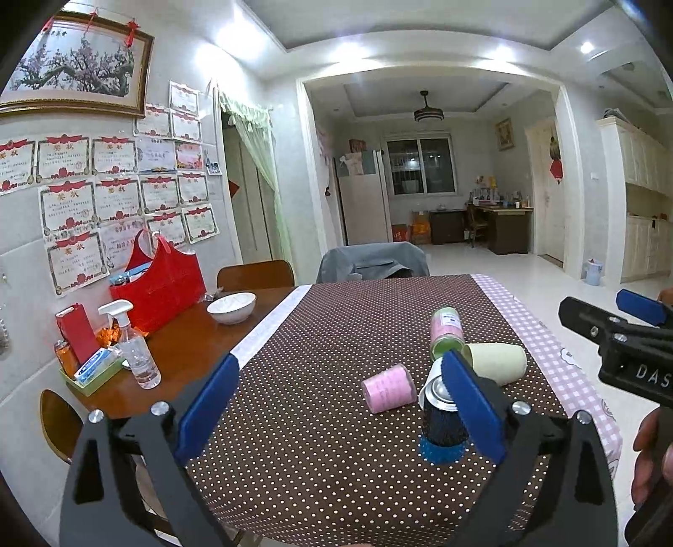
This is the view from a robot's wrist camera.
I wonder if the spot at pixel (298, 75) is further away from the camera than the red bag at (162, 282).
Yes
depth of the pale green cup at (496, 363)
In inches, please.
12.9 in
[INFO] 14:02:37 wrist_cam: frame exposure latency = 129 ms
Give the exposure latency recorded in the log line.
129 ms
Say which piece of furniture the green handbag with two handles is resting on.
The handbag is red, not green, and it is resting on the brown wooden table.
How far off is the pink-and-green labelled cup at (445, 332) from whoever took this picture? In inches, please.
17.2 in
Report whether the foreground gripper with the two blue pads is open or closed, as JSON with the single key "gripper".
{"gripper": "open"}
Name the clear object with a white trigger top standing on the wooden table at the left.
It is a spray bottle.
